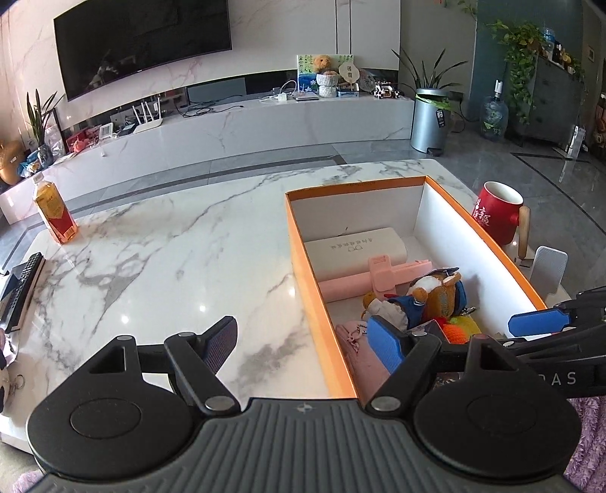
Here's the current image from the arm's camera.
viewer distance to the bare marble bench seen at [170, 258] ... 449 mm.
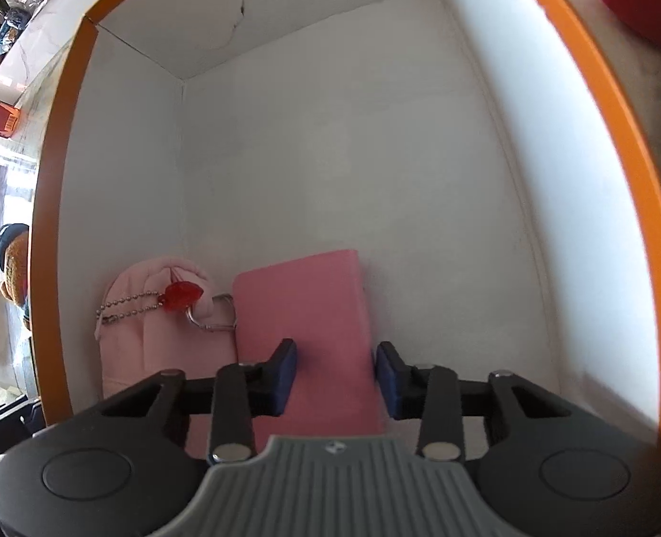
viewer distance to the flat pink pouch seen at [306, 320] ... 147 mm.
